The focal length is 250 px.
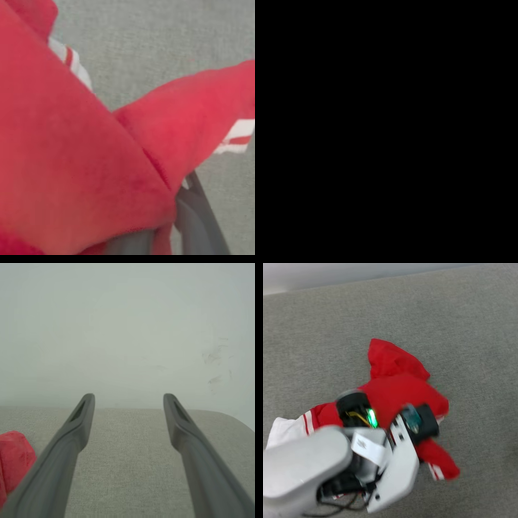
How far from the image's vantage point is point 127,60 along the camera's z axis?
203mm

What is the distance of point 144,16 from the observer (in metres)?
0.215

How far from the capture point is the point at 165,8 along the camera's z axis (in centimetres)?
21.9

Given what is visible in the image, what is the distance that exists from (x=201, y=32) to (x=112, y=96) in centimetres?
9.9

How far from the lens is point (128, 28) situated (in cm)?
21.0

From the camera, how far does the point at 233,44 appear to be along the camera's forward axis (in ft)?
0.715

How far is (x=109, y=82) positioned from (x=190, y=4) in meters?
0.106

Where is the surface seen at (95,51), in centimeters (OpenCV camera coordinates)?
(-2.4, -5.8, 20.3)

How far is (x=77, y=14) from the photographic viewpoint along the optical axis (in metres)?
0.210

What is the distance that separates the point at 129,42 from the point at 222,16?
0.093m

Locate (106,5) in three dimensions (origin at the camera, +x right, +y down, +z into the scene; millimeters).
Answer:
(-17, -99, 214)

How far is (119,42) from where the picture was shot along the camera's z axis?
0.207 meters

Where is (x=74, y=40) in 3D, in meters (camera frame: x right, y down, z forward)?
(-0.039, -0.067, 0.205)

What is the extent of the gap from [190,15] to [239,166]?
0.139 m

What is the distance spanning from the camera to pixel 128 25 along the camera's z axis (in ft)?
0.693

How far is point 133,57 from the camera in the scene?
20.5 centimetres
